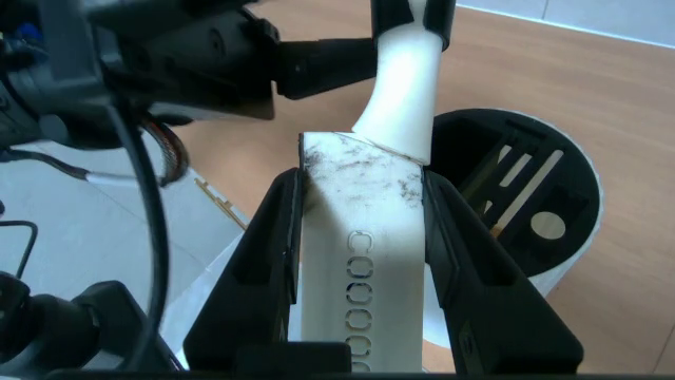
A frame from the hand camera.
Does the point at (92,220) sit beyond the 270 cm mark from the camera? No
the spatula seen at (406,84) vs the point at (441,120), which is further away The point at (441,120)
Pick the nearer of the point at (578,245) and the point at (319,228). The point at (319,228)
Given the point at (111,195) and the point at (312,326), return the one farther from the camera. The point at (111,195)
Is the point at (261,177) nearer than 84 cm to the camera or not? Yes
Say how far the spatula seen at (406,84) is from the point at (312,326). 9.2 cm
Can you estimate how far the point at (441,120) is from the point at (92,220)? 120.7 cm
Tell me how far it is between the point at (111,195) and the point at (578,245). 124.8 cm
